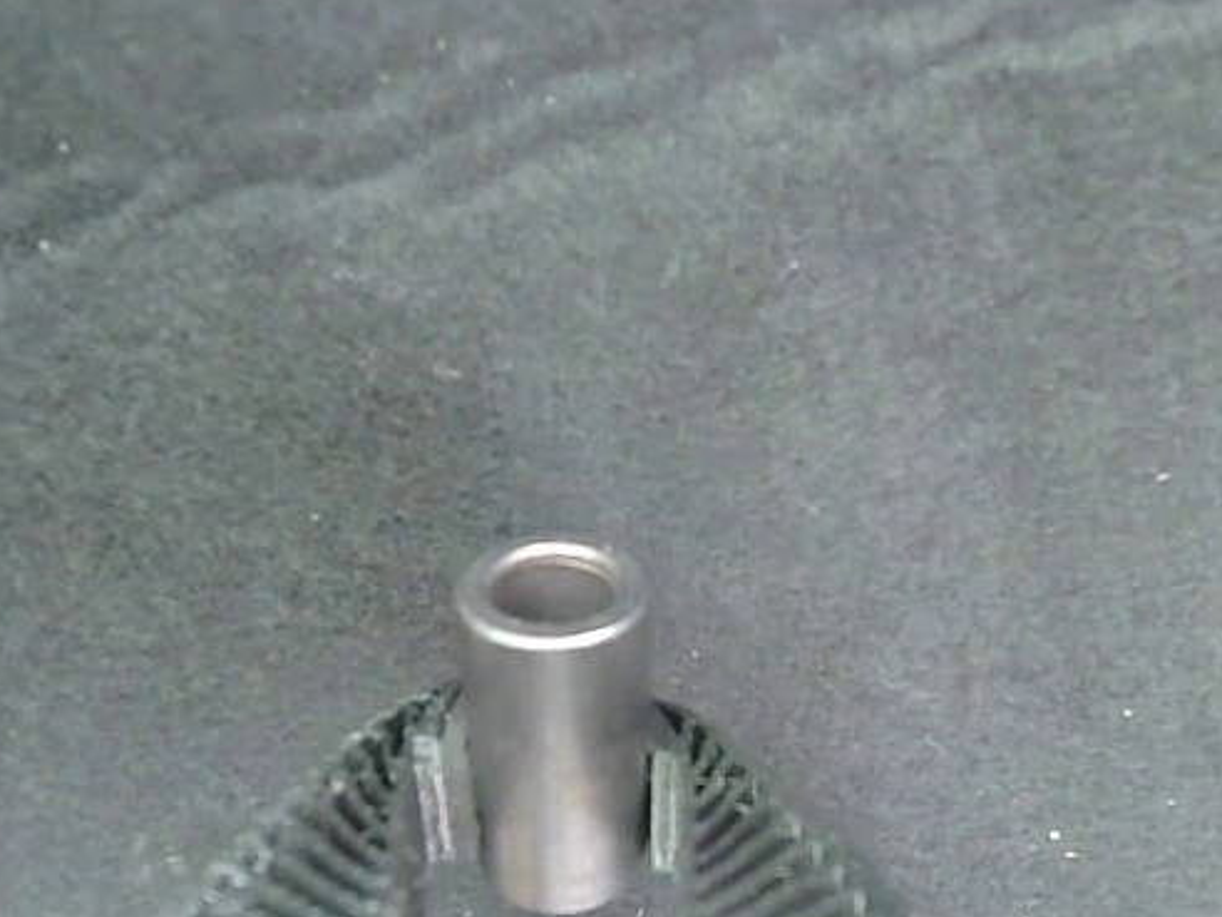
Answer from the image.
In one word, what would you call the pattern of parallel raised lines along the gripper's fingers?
Ribbed
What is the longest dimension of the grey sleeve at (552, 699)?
Looks like 0.039 meters.
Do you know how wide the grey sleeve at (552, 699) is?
0.020 meters
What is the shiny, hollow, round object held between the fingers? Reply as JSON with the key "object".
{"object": "metal tube"}
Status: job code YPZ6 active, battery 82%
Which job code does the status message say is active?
YPZ6
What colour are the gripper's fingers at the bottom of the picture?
Dark green to black
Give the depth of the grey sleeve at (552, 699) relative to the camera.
It's roughly 0.105 meters from the lens.
